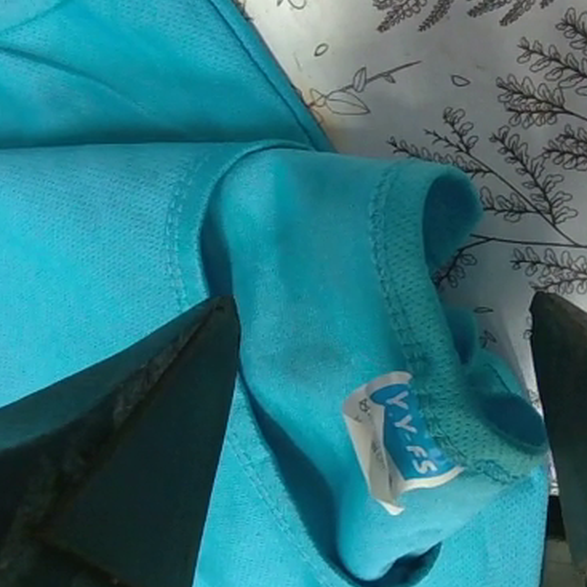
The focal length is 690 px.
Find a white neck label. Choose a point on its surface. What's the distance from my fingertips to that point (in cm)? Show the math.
Where the fingertips would meet: pixel (383, 311), depth ≈ 14.9 cm
White neck label: pixel (394, 434), depth ≈ 13.3 cm
Forward = object depth - fingertip depth = 13.3 - 14.9 = -1.6 cm
Right of the fingertips ≈ 0.2 cm
Down from the fingertips ≈ 2.2 cm
Straight-line distance = √(forward² + right² + down²) = √((-1.6)² + 0.2² + 2.2²) = 2.7 cm
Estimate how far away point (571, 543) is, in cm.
11.7
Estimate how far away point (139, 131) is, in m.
0.202
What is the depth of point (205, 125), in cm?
19.0
